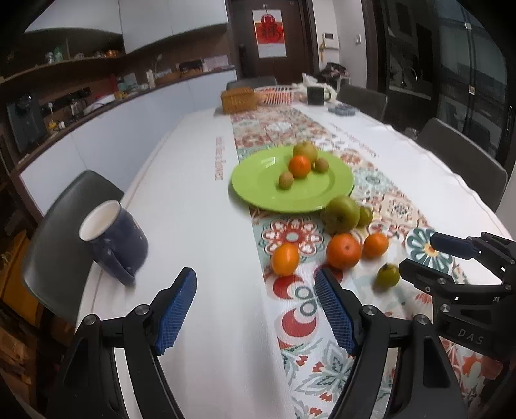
**Question:** Rotate the picture so its right edge becomes the top. Is the dark mug at pixel (x=119, y=245) now above or below the small orange at pixel (x=285, y=256)?
**Answer:** below

**Question:** Would you advise leaving a bigger empty area for the small orange at pixel (x=285, y=256) than for the dark mug at pixel (x=119, y=245) on a desk?
**Answer:** no

**Question:** Suppose the dark mug at pixel (x=119, y=245) is dragged straight away from the small orange at pixel (x=285, y=256). Which way does it move in the camera's view, left or right?
**Answer:** left

**Question:** With only a small cloth at hand, which would be easier to cover completely, the dark mug at pixel (x=119, y=245) or the small orange at pixel (x=285, y=256)?
**Answer:** the small orange

